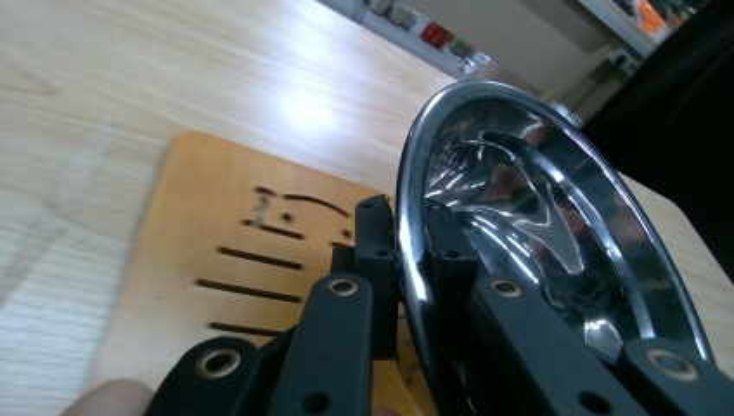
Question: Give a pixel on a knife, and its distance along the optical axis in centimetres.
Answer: No knife in view, so I can't say.

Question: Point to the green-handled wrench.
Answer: I can't spot any green-handled wrench.

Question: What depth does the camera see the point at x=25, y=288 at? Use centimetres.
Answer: 11.3 cm from the camera.

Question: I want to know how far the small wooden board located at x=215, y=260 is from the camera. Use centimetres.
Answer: Around 14.5 cm.

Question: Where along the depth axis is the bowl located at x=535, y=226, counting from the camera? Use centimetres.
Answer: Its depth is about 17.6 cm.

